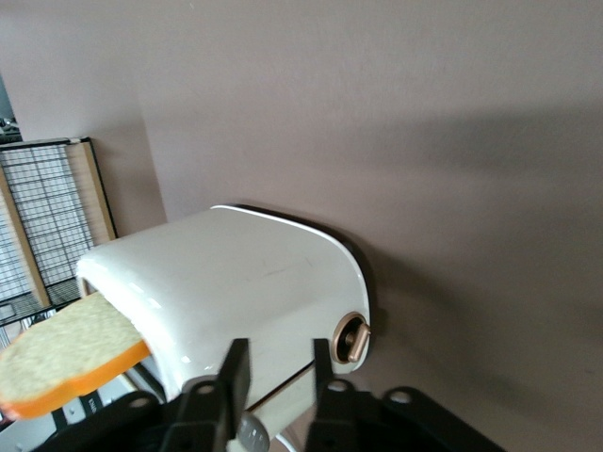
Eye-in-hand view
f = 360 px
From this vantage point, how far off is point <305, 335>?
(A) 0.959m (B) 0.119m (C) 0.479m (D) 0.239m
(D) 0.239m
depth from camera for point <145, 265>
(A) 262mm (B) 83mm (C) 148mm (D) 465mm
(A) 262mm
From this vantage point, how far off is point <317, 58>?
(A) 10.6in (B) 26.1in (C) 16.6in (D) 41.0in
(A) 10.6in
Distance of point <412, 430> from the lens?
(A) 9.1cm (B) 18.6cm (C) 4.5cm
(A) 9.1cm
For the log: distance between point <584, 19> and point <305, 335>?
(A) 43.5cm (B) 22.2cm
(B) 22.2cm
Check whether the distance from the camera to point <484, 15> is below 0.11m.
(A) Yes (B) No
(B) No
